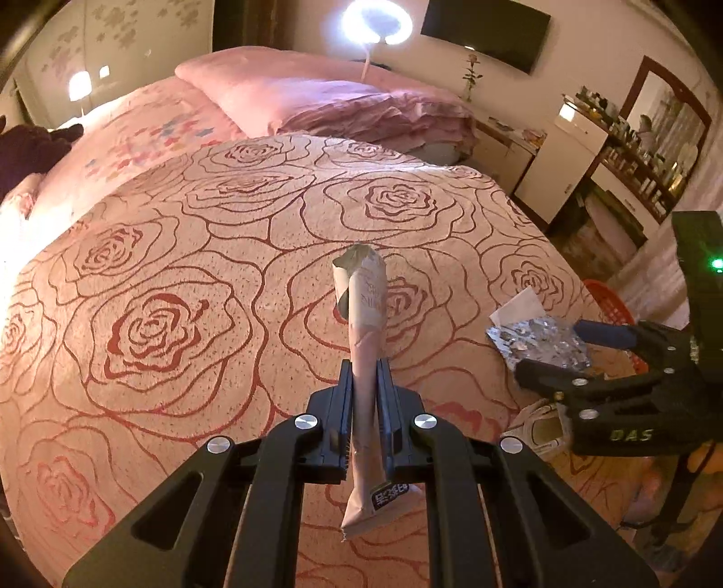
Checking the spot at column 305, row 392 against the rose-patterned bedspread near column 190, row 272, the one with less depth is the spot at column 305, row 392.
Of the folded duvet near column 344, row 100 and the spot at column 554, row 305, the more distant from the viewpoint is the folded duvet near column 344, row 100.
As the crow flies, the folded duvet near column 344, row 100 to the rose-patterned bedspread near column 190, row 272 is 56.0 cm.
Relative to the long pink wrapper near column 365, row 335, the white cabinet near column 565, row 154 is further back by 88.8 cm.
